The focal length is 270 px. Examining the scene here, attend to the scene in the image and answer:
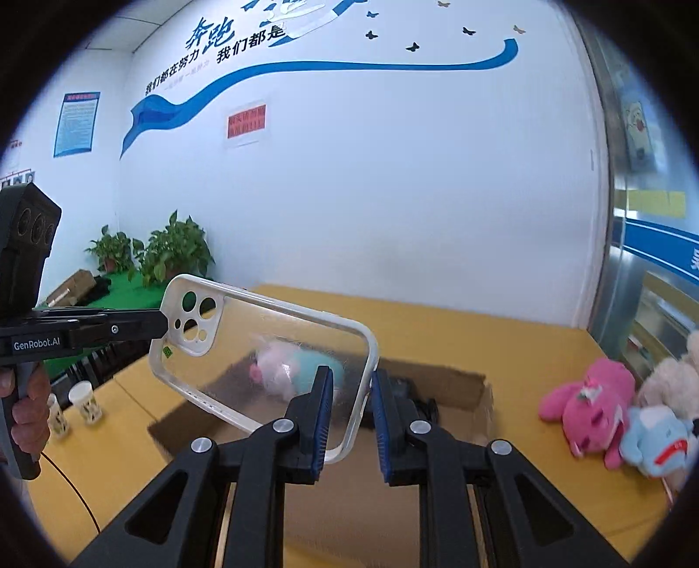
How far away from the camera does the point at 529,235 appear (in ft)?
2.387

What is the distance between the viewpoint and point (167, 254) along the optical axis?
997mm

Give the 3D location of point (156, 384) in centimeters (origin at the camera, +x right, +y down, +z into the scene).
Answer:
(-45.0, 19.2, 47.3)

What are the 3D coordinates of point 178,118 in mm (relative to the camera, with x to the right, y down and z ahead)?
(-1001, -1055, 1023)

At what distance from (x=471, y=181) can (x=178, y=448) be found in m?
1.012

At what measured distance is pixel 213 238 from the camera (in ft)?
3.884

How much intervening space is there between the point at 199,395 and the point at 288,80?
3.884ft

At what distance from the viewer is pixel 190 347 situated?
6.09 inches

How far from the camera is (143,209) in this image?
134.3 cm

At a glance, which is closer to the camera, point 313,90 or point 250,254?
point 313,90

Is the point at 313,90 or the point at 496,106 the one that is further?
the point at 313,90

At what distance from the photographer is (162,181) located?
1.198m

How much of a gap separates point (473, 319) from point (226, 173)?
1198 mm

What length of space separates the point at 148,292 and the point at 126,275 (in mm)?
591

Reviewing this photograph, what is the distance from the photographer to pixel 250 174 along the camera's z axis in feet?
3.280

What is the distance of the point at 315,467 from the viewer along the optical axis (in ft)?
0.214

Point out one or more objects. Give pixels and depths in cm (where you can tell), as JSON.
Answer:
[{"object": "yellow table", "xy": [545, 349], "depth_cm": 62.6}, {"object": "pink plush", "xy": [589, 406]}, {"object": "light blue plush", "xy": [655, 441]}, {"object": "open cardboard box", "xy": [441, 385], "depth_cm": 45.2}]
